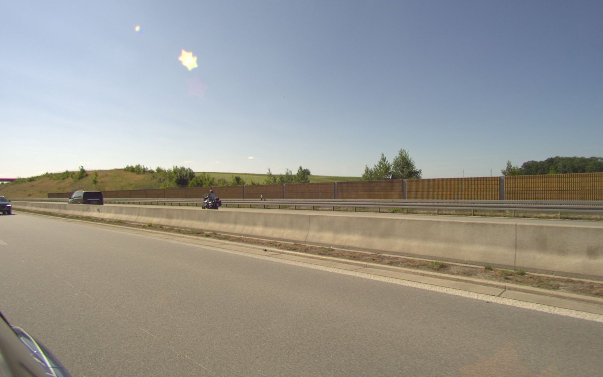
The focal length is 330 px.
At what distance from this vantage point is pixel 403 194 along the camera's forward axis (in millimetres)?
23297

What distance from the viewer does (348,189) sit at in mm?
26224

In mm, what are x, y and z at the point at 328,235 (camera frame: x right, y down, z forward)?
(735, 1201, 8693)

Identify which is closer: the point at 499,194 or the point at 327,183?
the point at 499,194

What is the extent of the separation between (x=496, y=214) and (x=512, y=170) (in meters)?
7.00

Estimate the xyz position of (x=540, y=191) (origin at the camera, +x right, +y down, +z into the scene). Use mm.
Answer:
(13143, 139, 18014)

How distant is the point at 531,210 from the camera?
16827 mm

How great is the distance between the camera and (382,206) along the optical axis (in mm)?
22264

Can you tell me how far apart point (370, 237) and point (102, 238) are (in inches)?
375

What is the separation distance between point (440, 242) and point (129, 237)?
34.2 ft

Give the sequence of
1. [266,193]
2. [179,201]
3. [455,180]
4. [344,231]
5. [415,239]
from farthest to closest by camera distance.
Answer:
[179,201] > [266,193] > [455,180] > [344,231] > [415,239]

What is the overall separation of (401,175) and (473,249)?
22.6 meters

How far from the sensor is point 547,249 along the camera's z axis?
563 centimetres

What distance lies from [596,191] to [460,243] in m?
15.3

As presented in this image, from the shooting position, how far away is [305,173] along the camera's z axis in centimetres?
3691

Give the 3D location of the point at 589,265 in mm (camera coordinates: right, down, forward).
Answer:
(4555, 1181, 5169)

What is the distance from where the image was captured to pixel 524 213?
60.7 ft

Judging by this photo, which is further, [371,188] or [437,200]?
[371,188]

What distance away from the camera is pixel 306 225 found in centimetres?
930

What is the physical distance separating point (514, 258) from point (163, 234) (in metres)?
11.4

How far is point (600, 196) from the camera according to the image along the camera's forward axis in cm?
1635

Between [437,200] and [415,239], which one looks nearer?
[415,239]

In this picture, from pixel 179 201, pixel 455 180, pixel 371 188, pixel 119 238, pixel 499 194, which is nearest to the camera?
pixel 119 238
